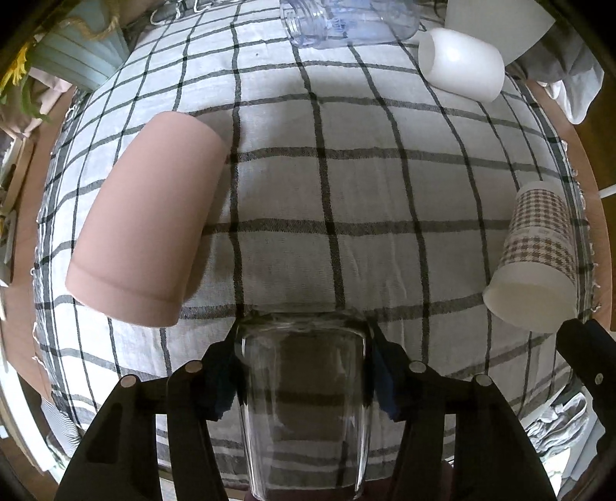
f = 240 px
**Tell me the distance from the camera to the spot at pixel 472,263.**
13.5 centimetres

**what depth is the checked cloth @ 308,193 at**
14.2 centimetres

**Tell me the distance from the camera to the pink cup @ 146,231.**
8.9 centimetres

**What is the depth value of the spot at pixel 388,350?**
8.5 centimetres

